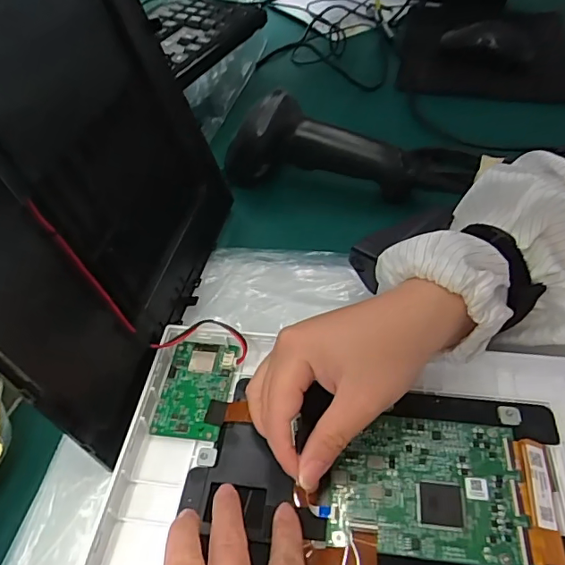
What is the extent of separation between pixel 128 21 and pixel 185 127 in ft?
0.272

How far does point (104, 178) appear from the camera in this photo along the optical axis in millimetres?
289

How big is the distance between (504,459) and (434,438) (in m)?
0.036

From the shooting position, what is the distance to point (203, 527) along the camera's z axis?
0.247 meters

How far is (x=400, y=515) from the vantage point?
0.243m

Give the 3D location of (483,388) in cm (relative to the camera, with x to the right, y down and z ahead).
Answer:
(12.0, 6.4, 30.0)

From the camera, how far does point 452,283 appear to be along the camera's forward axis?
25.1cm

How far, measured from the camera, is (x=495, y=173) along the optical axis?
31.7 centimetres

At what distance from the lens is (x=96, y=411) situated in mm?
257

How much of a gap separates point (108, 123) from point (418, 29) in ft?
1.918

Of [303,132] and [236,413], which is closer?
[236,413]

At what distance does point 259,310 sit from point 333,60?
432 mm

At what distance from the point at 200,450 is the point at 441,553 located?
13.1cm

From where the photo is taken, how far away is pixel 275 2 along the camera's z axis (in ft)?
2.696

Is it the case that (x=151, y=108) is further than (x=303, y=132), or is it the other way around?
(x=303, y=132)

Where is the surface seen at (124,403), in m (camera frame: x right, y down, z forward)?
(-0.086, 0.066, 0.274)

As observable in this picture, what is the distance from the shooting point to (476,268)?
0.842ft

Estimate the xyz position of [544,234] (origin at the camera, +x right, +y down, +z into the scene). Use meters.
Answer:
(0.154, -0.028, 0.294)

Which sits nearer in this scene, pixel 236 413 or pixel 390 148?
pixel 236 413

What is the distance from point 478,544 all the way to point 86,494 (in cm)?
19.8

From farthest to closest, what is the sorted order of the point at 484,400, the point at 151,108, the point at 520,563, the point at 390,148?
the point at 390,148 > the point at 151,108 > the point at 484,400 > the point at 520,563

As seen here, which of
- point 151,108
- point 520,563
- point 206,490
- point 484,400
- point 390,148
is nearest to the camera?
point 520,563

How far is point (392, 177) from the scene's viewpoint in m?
0.430
